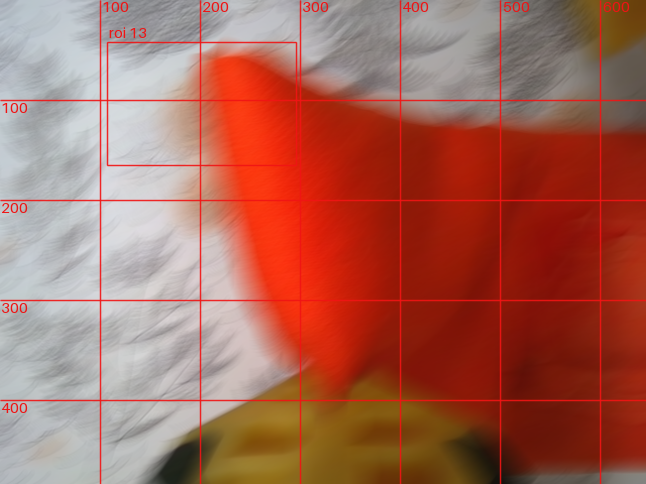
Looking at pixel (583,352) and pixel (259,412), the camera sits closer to pixel (259,412).
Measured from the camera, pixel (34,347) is 185 mm away.
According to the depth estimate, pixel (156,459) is 194 mm from the camera.
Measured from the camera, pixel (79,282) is 186 mm away.
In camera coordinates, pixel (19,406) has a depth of 185 mm.
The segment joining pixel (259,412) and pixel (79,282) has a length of 156 mm.
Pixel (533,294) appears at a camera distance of 200 mm.
